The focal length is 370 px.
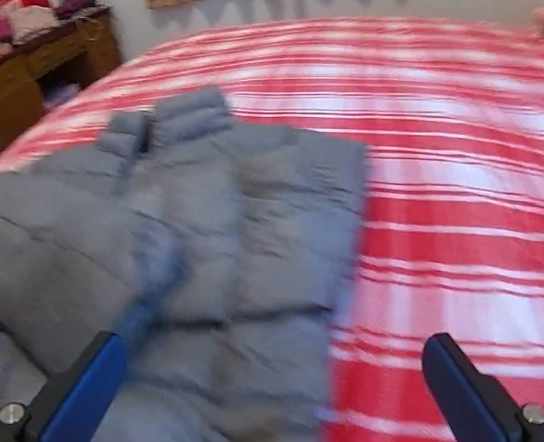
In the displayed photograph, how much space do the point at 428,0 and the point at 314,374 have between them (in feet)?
7.19

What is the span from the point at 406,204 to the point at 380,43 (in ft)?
2.18

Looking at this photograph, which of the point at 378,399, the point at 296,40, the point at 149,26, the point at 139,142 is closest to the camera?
the point at 378,399

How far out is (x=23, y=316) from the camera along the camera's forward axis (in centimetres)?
21.5

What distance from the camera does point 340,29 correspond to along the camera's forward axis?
3.254ft

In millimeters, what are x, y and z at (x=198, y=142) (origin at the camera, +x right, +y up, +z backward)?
(-88, 95, -430)

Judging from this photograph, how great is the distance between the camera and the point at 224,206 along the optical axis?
1.037 ft

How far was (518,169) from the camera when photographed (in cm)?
34.2

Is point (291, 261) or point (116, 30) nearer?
point (291, 261)

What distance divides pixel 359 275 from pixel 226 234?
0.11 meters

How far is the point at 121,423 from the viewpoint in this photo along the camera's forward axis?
0.19 meters

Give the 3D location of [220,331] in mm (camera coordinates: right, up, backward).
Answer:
(-34, -73, -235)

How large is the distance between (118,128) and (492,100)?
1.880ft

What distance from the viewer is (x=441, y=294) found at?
239 millimetres

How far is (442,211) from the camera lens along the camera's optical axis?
308 millimetres

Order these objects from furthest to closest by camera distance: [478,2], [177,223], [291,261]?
[478,2] > [177,223] > [291,261]

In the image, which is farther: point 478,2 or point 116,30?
point 116,30

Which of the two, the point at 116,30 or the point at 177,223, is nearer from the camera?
the point at 177,223

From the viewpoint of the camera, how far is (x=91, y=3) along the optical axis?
193.6cm

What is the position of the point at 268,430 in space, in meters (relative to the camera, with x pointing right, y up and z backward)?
(-0.002, -0.111, -0.173)

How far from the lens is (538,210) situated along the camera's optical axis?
0.942 ft

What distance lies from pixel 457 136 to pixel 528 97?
0.810ft

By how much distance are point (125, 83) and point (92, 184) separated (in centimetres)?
56.0
